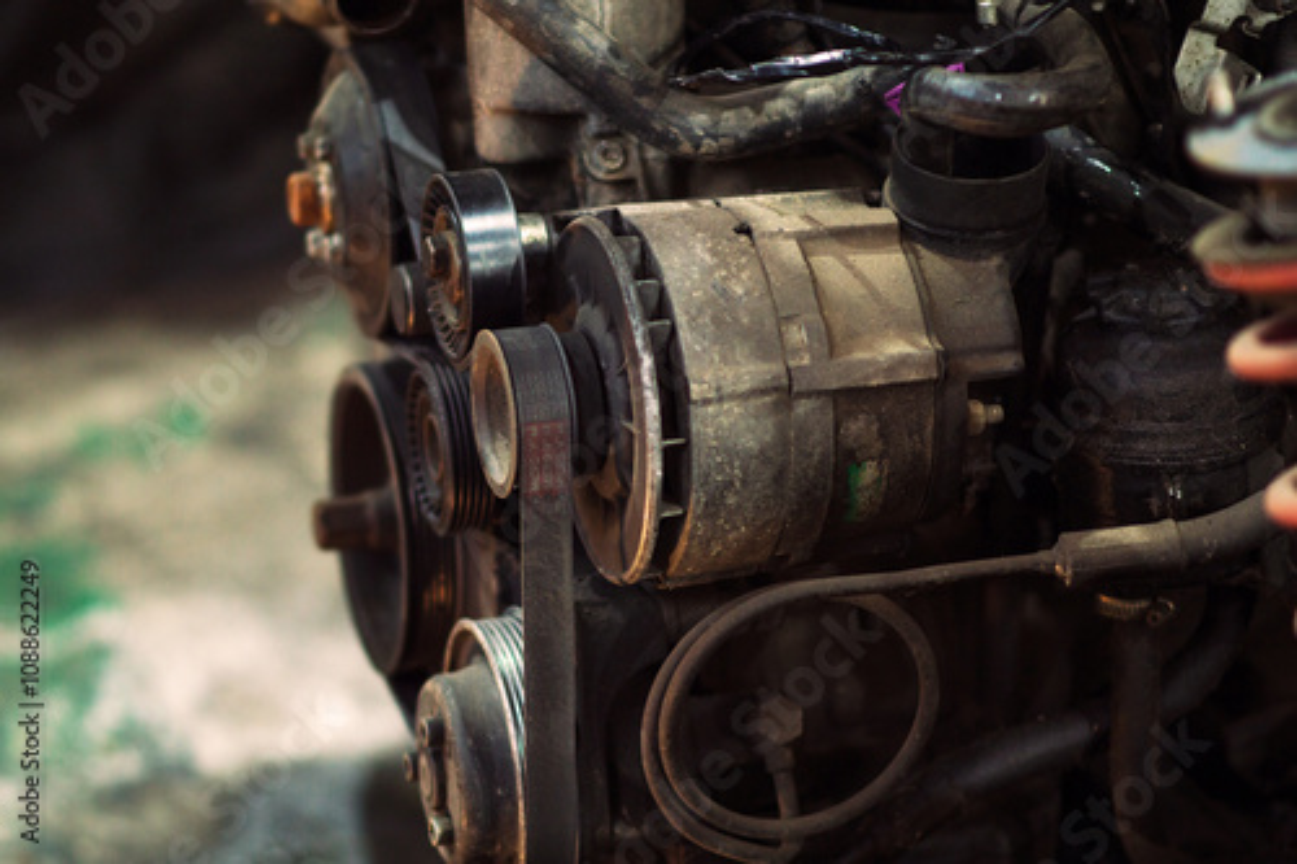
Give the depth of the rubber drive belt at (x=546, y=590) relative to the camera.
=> 81.1 centimeters
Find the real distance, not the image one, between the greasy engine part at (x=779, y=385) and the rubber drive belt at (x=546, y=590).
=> 11.9 centimeters
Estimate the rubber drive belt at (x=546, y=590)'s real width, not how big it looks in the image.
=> 1.7 centimeters
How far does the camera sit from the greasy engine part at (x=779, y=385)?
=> 77.0 centimeters
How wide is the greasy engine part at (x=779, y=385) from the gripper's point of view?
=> 13.0 centimeters
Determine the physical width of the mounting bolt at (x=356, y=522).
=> 2.6 centimeters
